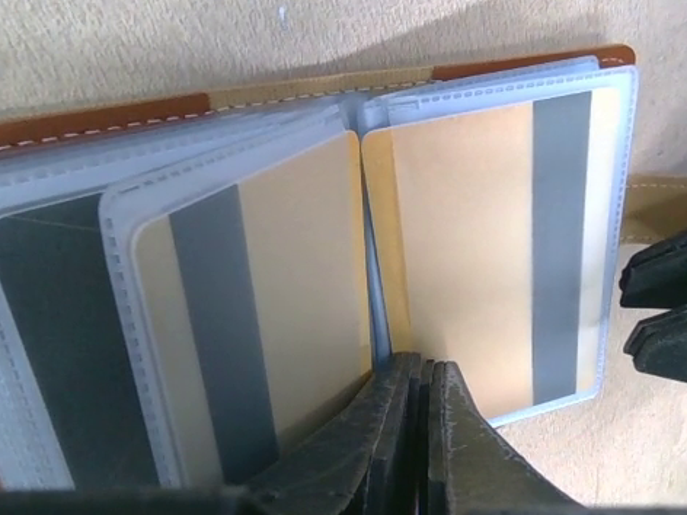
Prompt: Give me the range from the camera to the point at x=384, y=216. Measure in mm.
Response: ~124 millimeters.

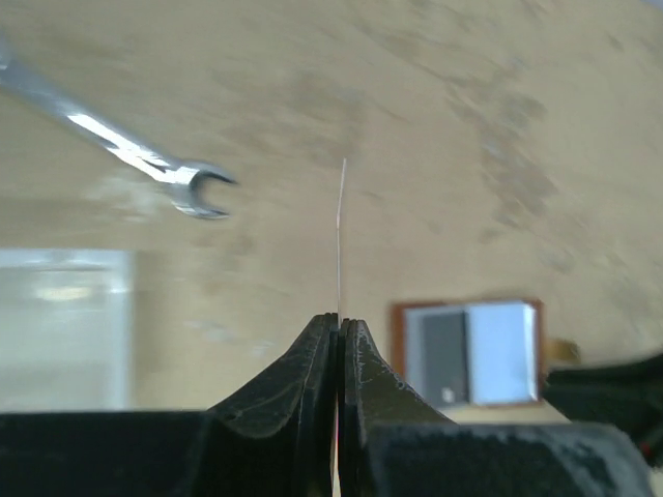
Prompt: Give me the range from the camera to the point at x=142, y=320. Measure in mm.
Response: ~339 millimeters.

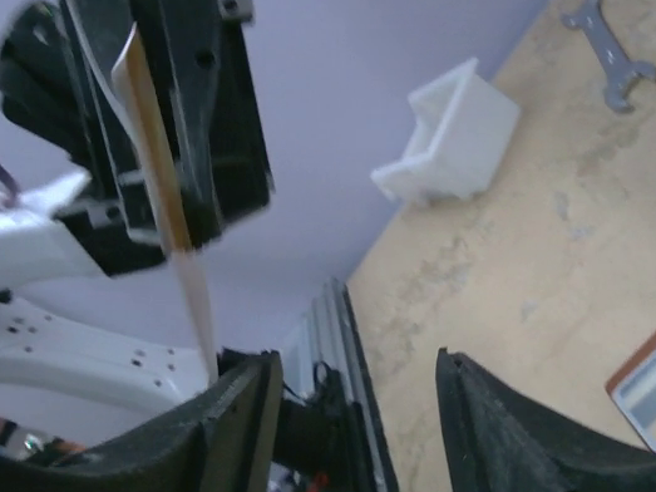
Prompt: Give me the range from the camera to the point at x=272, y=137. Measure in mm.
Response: ~722 millimeters.

